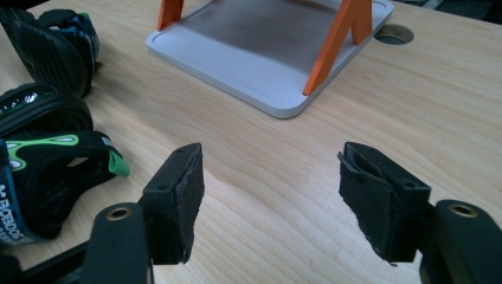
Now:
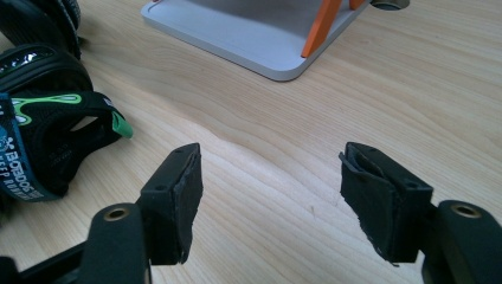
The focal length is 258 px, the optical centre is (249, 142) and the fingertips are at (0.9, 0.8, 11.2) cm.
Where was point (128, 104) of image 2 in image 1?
[127, 138]
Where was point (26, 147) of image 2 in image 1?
[18, 193]
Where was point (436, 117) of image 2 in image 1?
[441, 163]
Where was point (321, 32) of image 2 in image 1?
[324, 69]
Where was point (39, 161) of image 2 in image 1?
[31, 207]
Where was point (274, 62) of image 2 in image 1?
[275, 99]
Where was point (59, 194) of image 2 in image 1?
[51, 237]
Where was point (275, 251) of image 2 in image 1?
out of view
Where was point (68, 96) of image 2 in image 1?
[65, 137]
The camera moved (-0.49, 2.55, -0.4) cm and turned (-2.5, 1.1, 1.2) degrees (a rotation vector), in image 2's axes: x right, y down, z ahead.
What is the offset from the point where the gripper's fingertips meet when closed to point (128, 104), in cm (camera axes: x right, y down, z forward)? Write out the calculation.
Same point in image 1: (127, 138)
Lens distortion: small
Corrected for the turn = (127, 138) rotated by (2.5, -1.1, -1.2) degrees = (121, 129)
Parallax in y = 129 - 104 = 25 px
Pixels from centre = 129 - 142 = -13 px
Depth = (focal length * move down - pixels from centre * move ahead) / parallax = (258 * 2.55 - (-13) * (-0.4)) / 25 = (657.9 - 5.2) / 25 = 652.7 / 25 = 26.1 cm
Right of the camera ≈ -12.4 cm
Down from the camera ≈ -3.9 cm
From the fingertips = (right, down, depth) - fingertips = (-12.4, -3.9, 26.1) - (0.9, 0.8, 11.2) = (-13.3, -4.7, 14.9) cm
Between the fingers? no
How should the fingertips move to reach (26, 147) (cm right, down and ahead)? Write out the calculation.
Same point in image 1: (18, 193)
Lens distortion: small
Corrected for the turn = (18, 193) rotated by (2.5, -1.1, -1.2) degrees = (12, 187)
Parallax in y = 187 - 147 = 40 px
Pixels from centre = 187 - 142 = 45 px
Depth = (focal length * move down - pixels from centre * move ahead) / parallax = (258 * 2.55 - 45 * (-0.4)) / 40 = (657.9 - (-18)) / 40 = 675.9 / 40 = 16.9 cm
Right of the camera ≈ -14.8 cm
Down from the camera ≈ 0.3 cm
From the fingertips = (right, down, depth) - fingertips = (-14.8, 0.3, 16.9) - (0.9, 0.8, 11.2) = (-15.7, -0.5, 5.7) cm
Between the fingers? no
